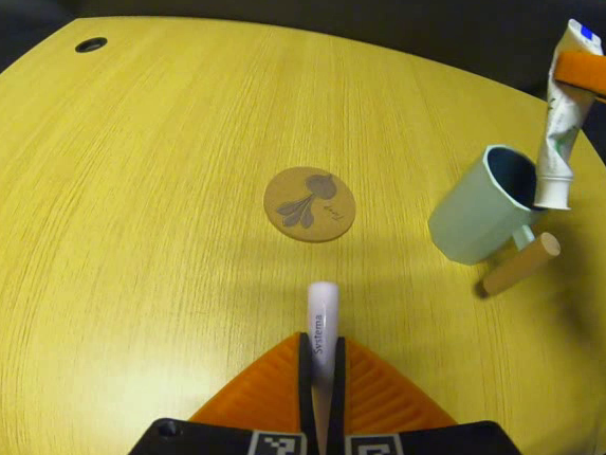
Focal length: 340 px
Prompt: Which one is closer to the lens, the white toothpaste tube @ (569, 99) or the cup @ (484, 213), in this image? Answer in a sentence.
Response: When the white toothpaste tube @ (569, 99) and the cup @ (484, 213) are compared by distance to the camera, the closer is the white toothpaste tube.

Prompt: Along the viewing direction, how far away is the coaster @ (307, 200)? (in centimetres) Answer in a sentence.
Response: From the viewpoint of this photo, the coaster @ (307, 200) is 31.2 centimetres away.

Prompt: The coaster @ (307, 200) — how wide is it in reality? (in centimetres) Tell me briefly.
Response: The real width of the coaster @ (307, 200) is roughly 8.5 centimetres.

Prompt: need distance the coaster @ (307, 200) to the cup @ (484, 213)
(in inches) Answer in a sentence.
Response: The Euclidean distance from the coaster @ (307, 200) to the cup @ (484, 213) measures 6.2 inches.

